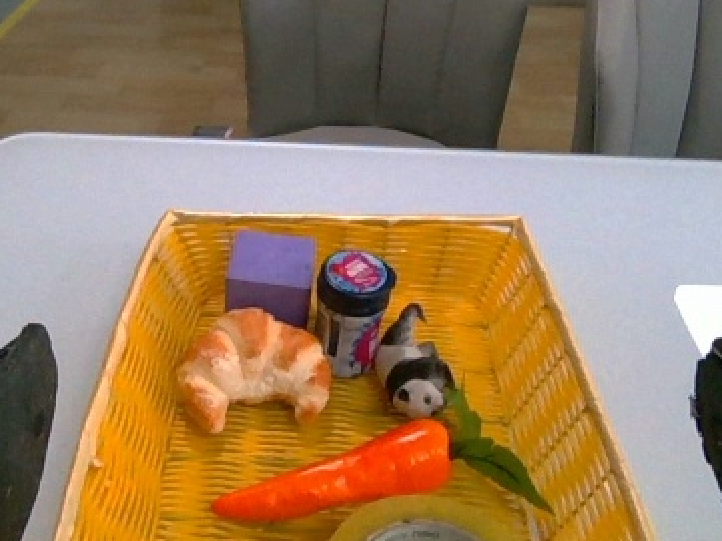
Input: Which way should the yellow woven tray at (107, 503) slide to reach the nearer side edge of the photo, right or left?
Output: Left
Input: Which side of the yellow woven tray at (107, 503) do I nudge, right or left, so it ends up farther from the middle of the image?
Output: Right
